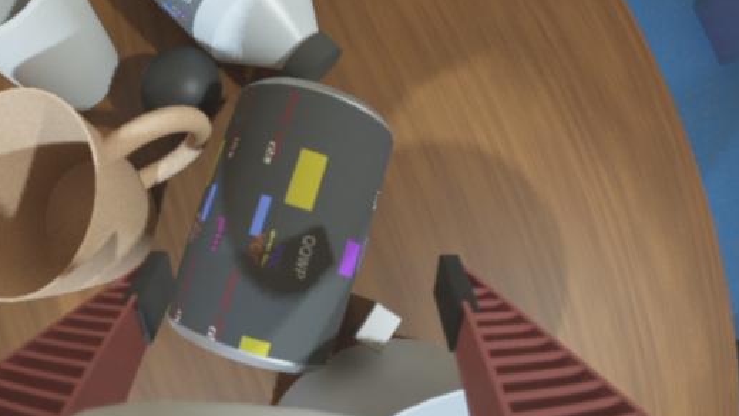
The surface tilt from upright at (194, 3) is 35 degrees.
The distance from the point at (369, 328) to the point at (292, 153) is 7.8 cm.
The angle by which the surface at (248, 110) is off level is 50 degrees.
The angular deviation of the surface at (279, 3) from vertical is 56 degrees.
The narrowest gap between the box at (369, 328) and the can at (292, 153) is 0.4 cm.
